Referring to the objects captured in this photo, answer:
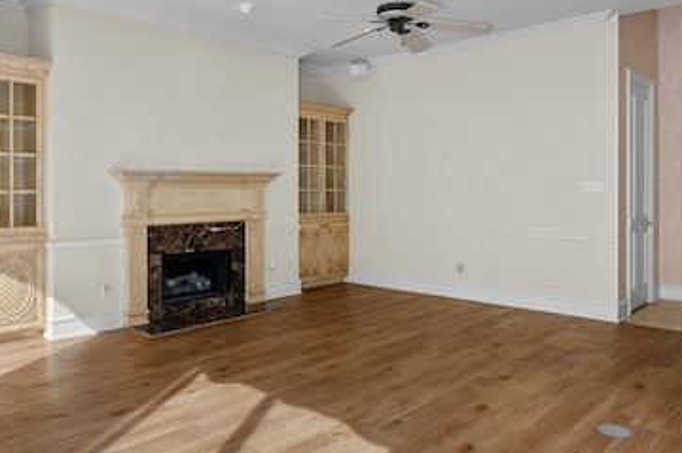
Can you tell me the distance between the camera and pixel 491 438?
313 cm

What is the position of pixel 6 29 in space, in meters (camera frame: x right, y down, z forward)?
(-3.08, -1.81, 4.89)

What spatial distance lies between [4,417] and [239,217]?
3337 mm

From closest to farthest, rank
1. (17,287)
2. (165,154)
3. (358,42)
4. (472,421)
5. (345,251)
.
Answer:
1. (472,421)
2. (17,287)
3. (165,154)
4. (358,42)
5. (345,251)

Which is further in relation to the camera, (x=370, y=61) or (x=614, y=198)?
(x=370, y=61)

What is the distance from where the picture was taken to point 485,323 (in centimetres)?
572

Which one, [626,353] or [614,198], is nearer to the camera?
[626,353]

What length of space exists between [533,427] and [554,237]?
3346 millimetres

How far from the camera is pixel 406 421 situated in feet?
10.8

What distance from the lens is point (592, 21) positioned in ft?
19.1

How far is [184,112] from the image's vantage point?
569 cm

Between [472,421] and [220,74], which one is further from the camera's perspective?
[220,74]

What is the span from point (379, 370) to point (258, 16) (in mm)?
3574

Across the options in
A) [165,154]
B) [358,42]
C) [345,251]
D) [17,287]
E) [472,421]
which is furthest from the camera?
[345,251]

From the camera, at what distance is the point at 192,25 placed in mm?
5638

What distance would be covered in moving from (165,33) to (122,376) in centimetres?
337

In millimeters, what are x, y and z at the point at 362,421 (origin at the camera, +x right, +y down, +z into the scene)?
(105, 1085, 3276)

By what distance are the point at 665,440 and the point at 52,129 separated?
4853 millimetres

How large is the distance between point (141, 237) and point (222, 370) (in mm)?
1813

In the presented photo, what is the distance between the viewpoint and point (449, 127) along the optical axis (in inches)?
274

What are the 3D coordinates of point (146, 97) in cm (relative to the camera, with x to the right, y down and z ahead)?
(-191, -126, 536)

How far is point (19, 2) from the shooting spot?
4.88 metres

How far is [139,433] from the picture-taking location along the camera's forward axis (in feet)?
9.92
